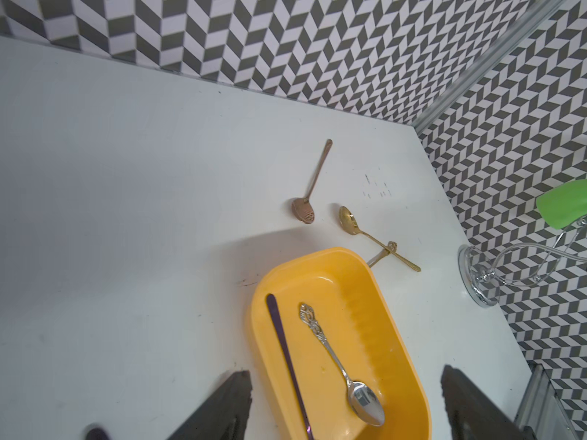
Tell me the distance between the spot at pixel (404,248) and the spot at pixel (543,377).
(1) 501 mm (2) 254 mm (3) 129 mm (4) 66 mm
1
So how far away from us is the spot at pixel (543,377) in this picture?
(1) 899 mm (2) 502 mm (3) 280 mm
2
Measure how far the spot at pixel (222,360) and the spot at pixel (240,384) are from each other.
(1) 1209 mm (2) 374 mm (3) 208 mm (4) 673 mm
3
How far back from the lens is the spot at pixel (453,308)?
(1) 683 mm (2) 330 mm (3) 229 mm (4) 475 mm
4
